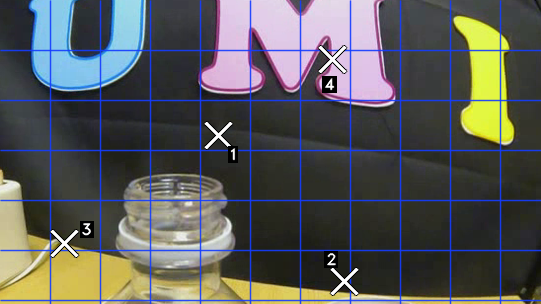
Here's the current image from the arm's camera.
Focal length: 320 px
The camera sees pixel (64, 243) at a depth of 53.7 centimeters.
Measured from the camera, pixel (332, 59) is 53.0 centimeters away.
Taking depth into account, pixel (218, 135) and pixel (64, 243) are 40.8 centimeters apart.
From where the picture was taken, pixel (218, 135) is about 53.4 centimeters away.
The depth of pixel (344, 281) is 54.4 centimeters.
